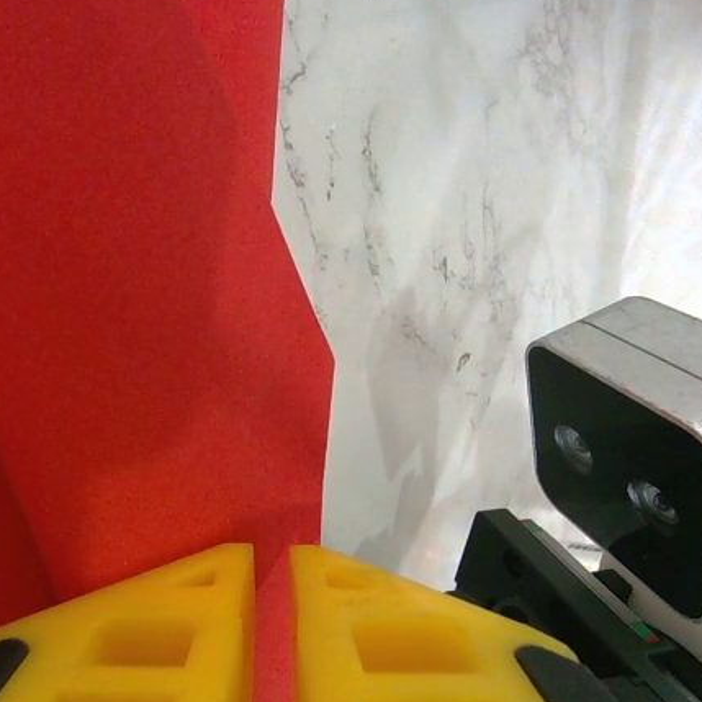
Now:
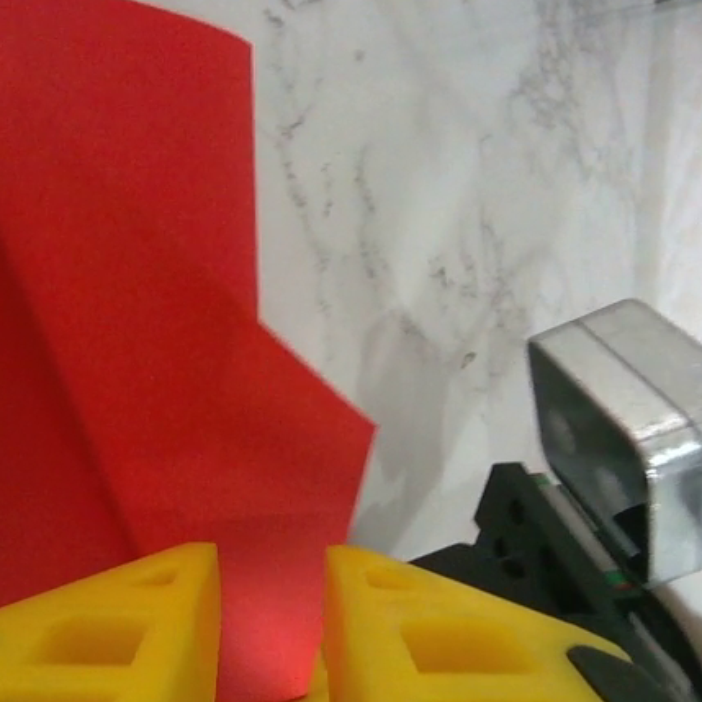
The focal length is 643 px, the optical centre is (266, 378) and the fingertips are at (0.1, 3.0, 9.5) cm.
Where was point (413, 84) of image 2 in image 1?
[426, 31]
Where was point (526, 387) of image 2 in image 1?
[522, 397]
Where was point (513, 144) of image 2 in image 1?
[516, 113]
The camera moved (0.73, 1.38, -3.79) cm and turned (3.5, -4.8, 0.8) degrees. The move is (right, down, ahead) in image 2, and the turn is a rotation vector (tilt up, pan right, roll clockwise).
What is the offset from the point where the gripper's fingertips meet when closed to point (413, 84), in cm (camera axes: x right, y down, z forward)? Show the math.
In image 1: (426, 31)
Lens distortion: small
With the camera's turn undone = (426, 31) rotated by (-3.5, 4.8, -0.8) degrees = (474, 70)
Parallax in x = 474 − 413 = 61 px
Pixels from centre = 474 − 266 = 208 px
Depth = (focal length × move right − pixels from centre × move ahead) ÷ parallax = (643 × 0.73 − 208 × (-3.79)) ÷ 61 = (469.39 − (-788.32)) ÷ 61 = 1257.71 ÷ 61 = 20.6 cm
Right of the camera ≈ 4.8 cm
Down from the camera ≈ -9.6 cm
From the fingertips = (right, down, depth) − fingertips = (4.8, -9.6, 20.6) − (0.1, 3.0, 9.5) = (4.7, -12.6, 11.1) cm
Between the fingers? no
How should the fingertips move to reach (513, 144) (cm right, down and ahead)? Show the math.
In image 1: (516, 113)
Lens distortion: small
With the camera's turn undone = (516, 113) rotated by (-3.5, 4.8, -0.8) degrees = (570, 145)
Parallax in x = 570 − 513 = 57 px
Pixels from centre = 570 − 266 = 304 px
Depth = (focal length × move right − pixels from centre × move ahead) ÷ parallax = (643 × 0.73 − 304 × (-3.79)) ÷ 57 = (469.39 − (-1152.16)) ÷ 57 = 1621.55 ÷ 57 = 28.4 cm
Right of the camera = (x − centre x) × depth ÷ focal length = (513 − 266) × 28.4 ÷ 643 = 10.9 cm
Down from the camera = (y − centre y) × depth ÷ focal length = (144 − 378) × 28.4 ÷ 643 = -10.3 cm
From the fingertips = (right, down, depth) − fingertips = (10.9, -10.3, 28.4) − (0.1, 3.0, 9.5) = (10.8, -13.3, 18.9) cm
Between the fingers? no
